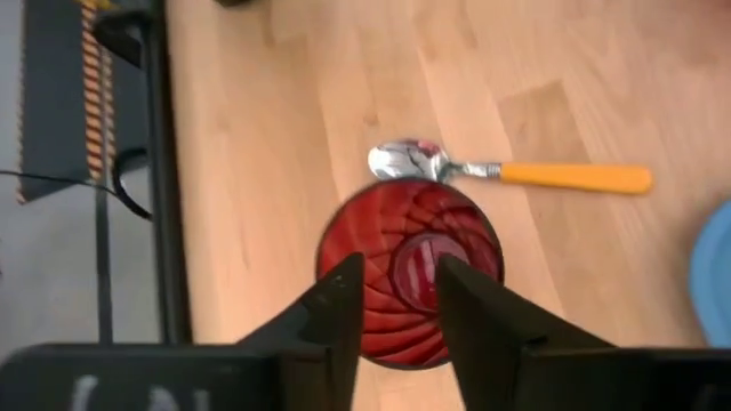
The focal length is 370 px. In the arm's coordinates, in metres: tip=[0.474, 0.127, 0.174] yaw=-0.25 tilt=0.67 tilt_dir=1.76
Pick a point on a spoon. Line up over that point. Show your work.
Spoon: pixel (404, 158)
Going straight down, the gripper lands at: (458, 290)
Error right in the image ~ -0.029 m
Error up in the image ~ 0.095 m
Image right, in the arm's axes = (cos(yaw), sin(yaw)) = (cos(-0.25), sin(-0.25)) = (0.969, -0.247)
Image up, in the arm's axes = (-sin(yaw), cos(yaw)) = (0.247, 0.969)
Move = error right * image right + error up * image up = -0.029 * (0.969, -0.247) + 0.095 * (0.247, 0.969) = (-0.005, 0.099) m
New position = tip + move = (0.474, 0.127) + (-0.005, 0.099) = (0.469, 0.226) m
Length of the move = sqrt((-0.005)**2 + 0.099**2) = 0.099 m
Lined up before the move (within 0.02 m)? 0.099 >= 0.02, so no
